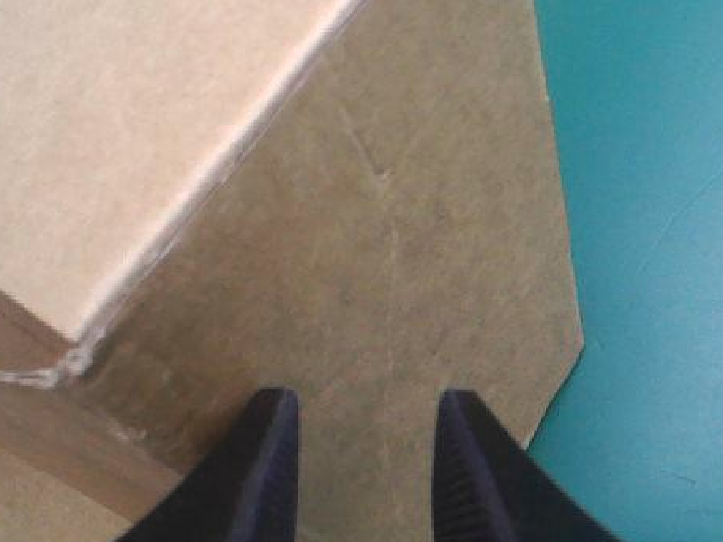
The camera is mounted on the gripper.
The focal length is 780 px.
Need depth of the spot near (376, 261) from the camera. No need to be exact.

13 centimeters

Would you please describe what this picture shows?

The picture shows a close-up of brown cardboard with folded edges and a flap on a smooth surface, with two dark gripper fingers at the bottom.

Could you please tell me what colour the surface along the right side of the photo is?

The surface on the right is teal.

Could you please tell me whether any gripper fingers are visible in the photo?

Yes, two gripper fingers are visible.

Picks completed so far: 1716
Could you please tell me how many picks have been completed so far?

So far, 1716 picks have been completed.

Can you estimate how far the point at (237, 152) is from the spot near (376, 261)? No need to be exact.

4 centimeters

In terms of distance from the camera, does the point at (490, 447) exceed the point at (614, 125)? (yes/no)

no

